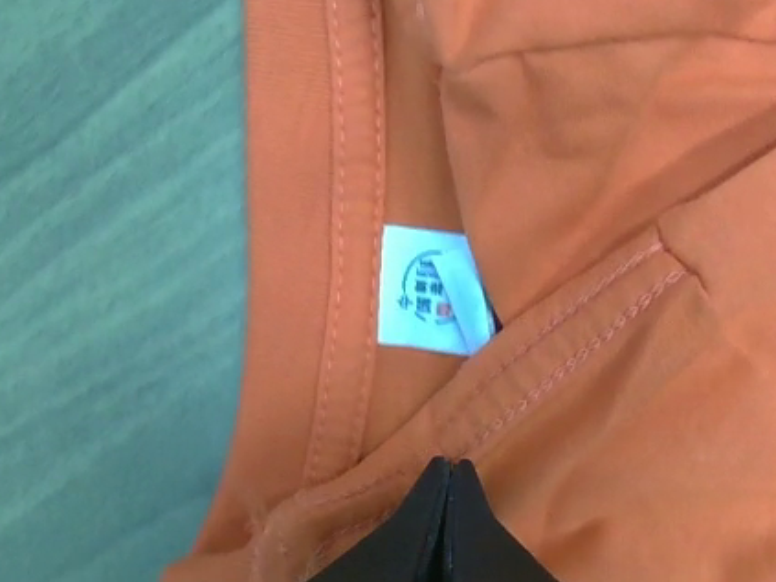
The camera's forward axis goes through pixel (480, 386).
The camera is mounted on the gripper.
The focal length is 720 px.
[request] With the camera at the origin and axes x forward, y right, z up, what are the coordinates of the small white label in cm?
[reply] 15.7, -1.1, 1.8
